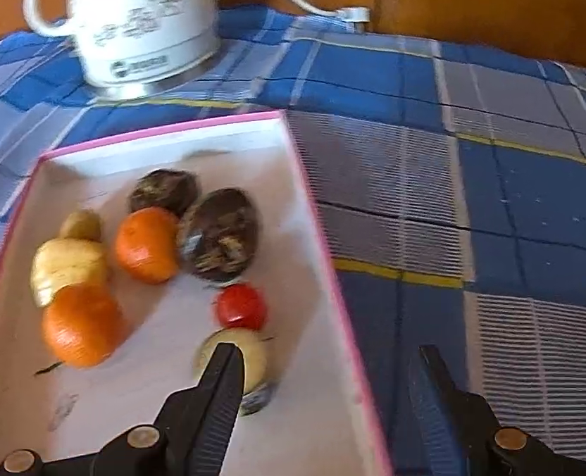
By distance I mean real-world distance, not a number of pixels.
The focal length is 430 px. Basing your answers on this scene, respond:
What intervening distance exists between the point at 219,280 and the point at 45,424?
120 mm

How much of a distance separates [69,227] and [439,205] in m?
0.236

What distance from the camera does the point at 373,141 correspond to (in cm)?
32.2

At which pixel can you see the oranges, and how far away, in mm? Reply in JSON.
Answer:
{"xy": [82, 324], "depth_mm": 179}

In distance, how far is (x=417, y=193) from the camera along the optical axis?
28.5 cm

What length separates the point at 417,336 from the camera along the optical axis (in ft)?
0.684

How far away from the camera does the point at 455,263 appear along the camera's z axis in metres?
0.242

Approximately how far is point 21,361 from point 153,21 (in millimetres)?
295

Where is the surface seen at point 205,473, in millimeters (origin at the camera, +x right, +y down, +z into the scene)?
(-18, 46, 75)

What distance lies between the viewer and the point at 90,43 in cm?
34.8

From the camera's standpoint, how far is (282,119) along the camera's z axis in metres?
0.285

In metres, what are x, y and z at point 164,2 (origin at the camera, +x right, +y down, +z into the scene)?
(-0.117, -0.208, 0.332)

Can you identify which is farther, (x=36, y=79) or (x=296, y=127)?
(x=36, y=79)

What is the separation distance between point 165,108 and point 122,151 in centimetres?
8.9

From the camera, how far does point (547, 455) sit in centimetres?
6.4

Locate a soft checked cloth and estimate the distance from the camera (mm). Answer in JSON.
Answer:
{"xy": [539, 186], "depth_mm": 293}

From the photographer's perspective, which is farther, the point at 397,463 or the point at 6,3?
the point at 6,3

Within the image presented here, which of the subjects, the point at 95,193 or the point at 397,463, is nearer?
the point at 397,463

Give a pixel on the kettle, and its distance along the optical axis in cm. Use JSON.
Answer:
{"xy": [137, 9], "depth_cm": 32.6}

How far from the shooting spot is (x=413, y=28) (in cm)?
49.5
